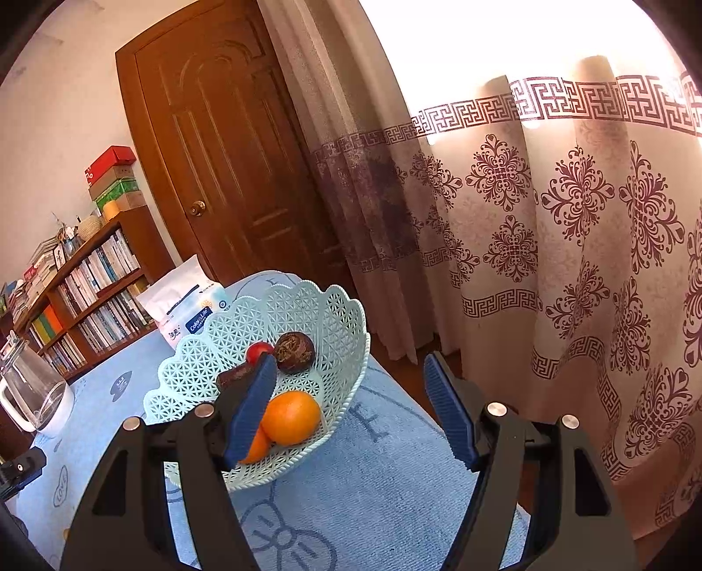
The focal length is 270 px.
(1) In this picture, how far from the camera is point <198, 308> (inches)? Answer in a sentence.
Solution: The camera is 14.1 in from point <198, 308>.
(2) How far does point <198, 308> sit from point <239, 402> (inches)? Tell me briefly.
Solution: approx 13.2 in
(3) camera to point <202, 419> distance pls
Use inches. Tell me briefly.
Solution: Depth: 2.6 in.
